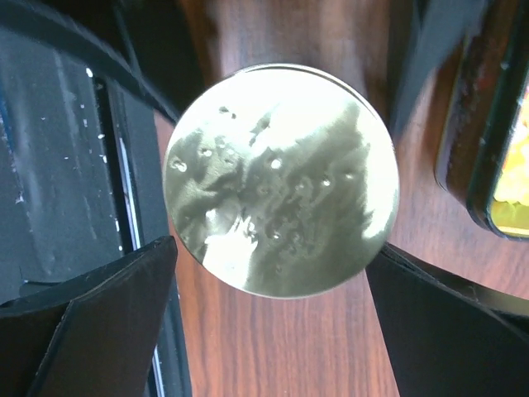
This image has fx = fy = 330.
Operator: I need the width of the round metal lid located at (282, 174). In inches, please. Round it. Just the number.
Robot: 3
